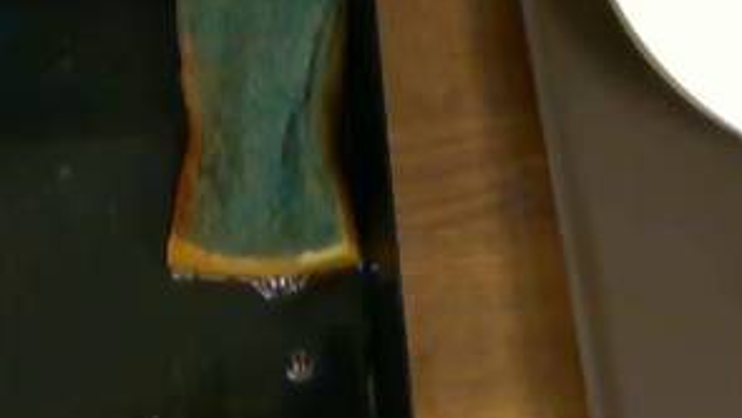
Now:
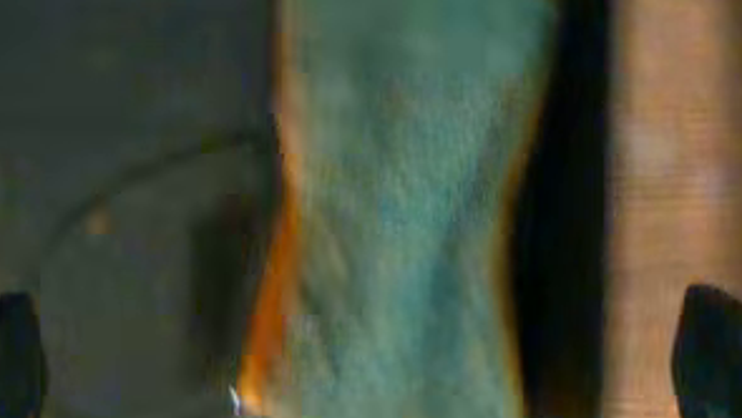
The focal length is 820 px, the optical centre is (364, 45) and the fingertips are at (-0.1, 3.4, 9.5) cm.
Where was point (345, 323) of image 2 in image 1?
[228, 180]
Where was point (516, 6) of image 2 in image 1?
out of view
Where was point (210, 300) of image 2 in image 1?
[150, 217]
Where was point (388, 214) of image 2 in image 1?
[250, 110]
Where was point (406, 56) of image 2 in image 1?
[253, 16]
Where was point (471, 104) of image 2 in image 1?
[296, 41]
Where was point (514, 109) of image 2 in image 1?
[323, 41]
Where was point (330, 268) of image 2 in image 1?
[216, 149]
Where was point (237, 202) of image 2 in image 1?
[163, 147]
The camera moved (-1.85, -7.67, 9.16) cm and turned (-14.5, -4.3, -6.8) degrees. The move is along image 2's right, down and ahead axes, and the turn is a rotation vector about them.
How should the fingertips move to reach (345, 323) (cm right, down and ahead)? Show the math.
Match in image 1: (228, 180)
Lens distortion: small
With the camera's turn undone = (228, 180) rotated by (14.5, 4.3, 6.8) degrees = (289, -42)
Disparity in y = -42 − 323 = -365 px
Pixels from centre = -42 − 45 = -87 px
Depth = (focal length × move down − pixels from centre × move ahead) / disparity = (820 × (-7.67) − (-87) × 9.16) / (-365) = (-6289.4 − (-796.92)) / (-365) = -5492.48 / (-365) = 15.0 cm
Right of the camera = (x − centre x) × depth / focal length = (345 − 364) × 15.0 / 820 = -0.3 cm
Down from the camera = (y − centre y) × depth / focal length = (323 − 45) × 15.0 / 820 = 5.1 cm
From the fingertips = (right, down, depth) − fingertips = (-0.3, 5.1, 15.0) − (-0.1, 3.4, 9.5) = (-0.2, 1.7, 5.5) cm
Between the fingers? no
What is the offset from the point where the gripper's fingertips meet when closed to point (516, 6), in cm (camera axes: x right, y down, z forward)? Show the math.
Match in image 1: out of view, so can't triangulate
Depth ≈ 15.4 cm
Right of the camera = (x − centre x) × depth / focal length = (516 − 364) × 15.4 / 820 = 2.9 cm
Down from the camera = (y − centre y) × depth / focal length = (6 − 45) × 15.4 / 820 = -0.7 cm
From the fingertips = (right, down, depth) − fingertips = (2.9, -0.7, 15.4) − (-0.1, 3.4, 9.5) = (3.0, -4.1, 5.9) cm
Between the fingers? no
